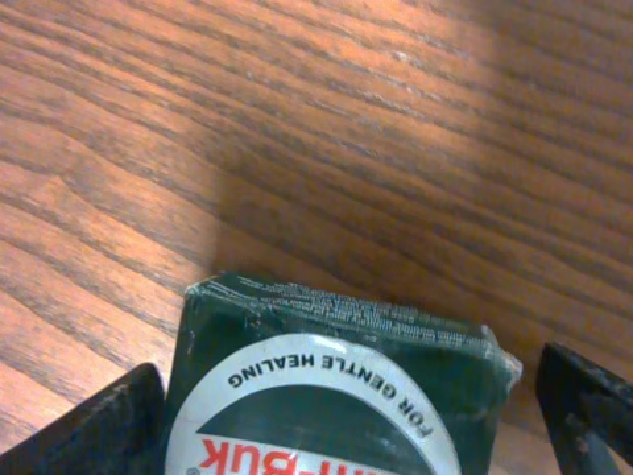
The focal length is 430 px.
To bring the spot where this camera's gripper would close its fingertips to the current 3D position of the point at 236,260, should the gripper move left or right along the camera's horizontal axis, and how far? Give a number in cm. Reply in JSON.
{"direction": "left", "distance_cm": 2.4}

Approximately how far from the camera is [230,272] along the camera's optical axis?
0.346ft

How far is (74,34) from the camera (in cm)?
11.1

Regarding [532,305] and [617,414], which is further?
[532,305]

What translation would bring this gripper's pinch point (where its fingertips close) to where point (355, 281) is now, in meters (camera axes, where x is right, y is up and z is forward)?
(0.005, 0.024, 0.008)

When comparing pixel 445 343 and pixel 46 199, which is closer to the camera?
pixel 445 343

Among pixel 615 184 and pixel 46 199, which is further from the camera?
pixel 46 199

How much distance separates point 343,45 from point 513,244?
62 mm

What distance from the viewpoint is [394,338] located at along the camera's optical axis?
7.4cm

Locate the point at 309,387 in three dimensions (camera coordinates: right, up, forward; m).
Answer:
(-0.001, -0.026, 0.074)

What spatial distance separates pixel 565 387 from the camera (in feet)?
0.26

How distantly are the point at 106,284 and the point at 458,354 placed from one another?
8.8 cm

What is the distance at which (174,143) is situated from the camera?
0.355 ft

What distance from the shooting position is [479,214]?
3.85 inches

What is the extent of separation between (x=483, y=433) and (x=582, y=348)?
0.04m

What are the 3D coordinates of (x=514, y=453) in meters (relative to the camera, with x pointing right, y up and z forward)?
(0.047, -0.051, 0.098)

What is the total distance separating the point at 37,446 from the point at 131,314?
0.05 meters

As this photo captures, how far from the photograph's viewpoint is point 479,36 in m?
0.10

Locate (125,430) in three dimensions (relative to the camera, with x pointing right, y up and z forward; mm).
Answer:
(-32, -33, 74)

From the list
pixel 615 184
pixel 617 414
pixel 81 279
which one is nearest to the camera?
pixel 617 414

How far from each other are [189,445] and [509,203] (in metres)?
0.08

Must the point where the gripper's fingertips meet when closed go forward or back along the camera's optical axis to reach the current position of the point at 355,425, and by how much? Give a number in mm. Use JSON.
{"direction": "back", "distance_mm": 22}

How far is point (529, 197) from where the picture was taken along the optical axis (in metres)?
0.10

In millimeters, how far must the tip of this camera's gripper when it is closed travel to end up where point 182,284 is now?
47

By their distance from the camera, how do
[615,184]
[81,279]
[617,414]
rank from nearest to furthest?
[617,414] < [615,184] < [81,279]

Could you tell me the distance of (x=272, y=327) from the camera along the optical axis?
0.250 ft

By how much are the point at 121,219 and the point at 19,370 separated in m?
0.05
